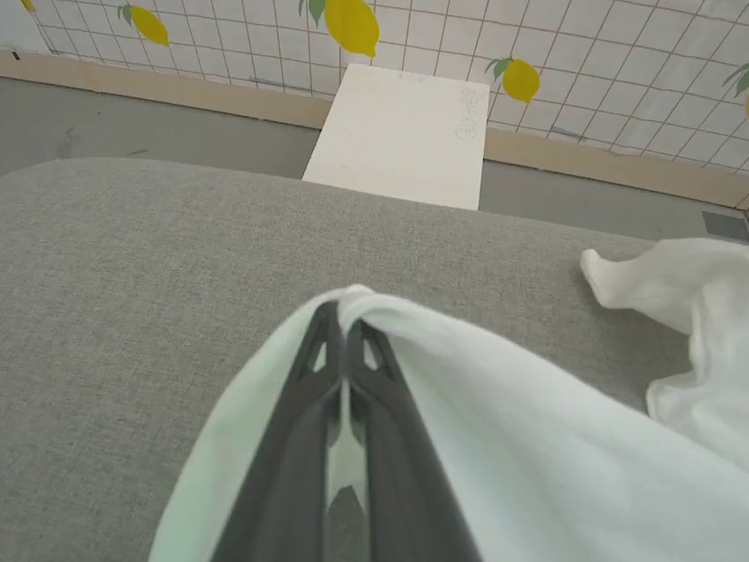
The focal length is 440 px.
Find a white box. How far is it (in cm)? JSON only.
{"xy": [403, 136], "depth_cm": 58.7}
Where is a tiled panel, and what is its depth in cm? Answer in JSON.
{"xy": [606, 59], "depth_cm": 57.2}
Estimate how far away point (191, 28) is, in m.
0.692
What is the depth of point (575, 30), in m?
0.553
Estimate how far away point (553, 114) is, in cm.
65.7
